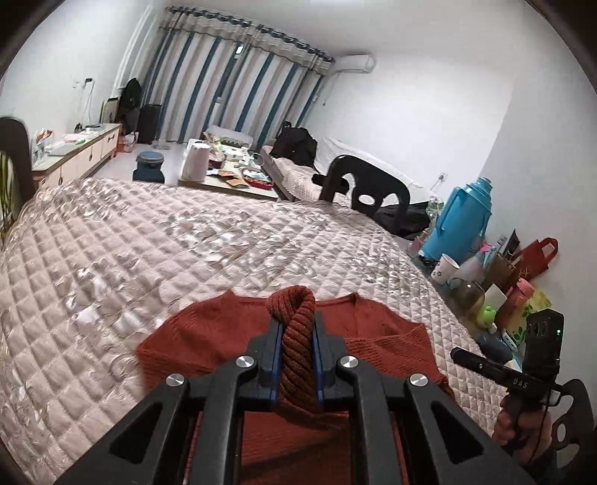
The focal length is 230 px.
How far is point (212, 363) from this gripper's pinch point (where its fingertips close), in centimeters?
9.8

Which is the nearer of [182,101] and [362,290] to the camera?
[362,290]

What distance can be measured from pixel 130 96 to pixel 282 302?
12.371 ft

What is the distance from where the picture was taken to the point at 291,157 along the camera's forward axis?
2.965m

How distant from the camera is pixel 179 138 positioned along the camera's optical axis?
319.9cm

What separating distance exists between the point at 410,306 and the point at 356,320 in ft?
0.579

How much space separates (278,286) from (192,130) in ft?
13.239

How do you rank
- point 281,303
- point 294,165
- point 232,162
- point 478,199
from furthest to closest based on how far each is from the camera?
point 294,165, point 232,162, point 478,199, point 281,303

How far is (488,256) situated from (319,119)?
387.7cm

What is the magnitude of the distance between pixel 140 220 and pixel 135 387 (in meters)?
0.249

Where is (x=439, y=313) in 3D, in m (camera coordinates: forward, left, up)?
(0.422, -0.318, -0.125)

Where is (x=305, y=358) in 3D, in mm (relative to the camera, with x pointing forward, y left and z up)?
(95, -5, -45)

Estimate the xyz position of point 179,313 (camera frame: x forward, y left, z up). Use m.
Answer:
(0.195, 0.110, -0.054)

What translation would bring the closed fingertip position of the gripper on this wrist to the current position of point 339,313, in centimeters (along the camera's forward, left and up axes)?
(17.1, -6.1, -4.2)

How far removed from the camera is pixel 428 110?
72.24 inches

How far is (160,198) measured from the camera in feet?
1.187

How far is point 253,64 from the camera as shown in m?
2.808

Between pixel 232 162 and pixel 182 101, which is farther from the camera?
pixel 182 101

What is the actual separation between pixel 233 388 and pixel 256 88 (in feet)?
14.107

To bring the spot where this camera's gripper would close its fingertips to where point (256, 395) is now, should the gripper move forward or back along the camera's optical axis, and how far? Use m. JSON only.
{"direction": "back", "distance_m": 0.065}

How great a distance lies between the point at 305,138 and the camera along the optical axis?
2.924 meters

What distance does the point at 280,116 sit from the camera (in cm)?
362.2

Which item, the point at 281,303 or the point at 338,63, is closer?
the point at 281,303

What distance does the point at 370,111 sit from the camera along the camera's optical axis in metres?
2.573

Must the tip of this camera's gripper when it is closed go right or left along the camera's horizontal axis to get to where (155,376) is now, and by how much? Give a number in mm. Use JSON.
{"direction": "left", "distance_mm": 103}

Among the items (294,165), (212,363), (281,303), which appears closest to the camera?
(281,303)

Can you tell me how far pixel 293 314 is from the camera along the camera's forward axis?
0.111 meters
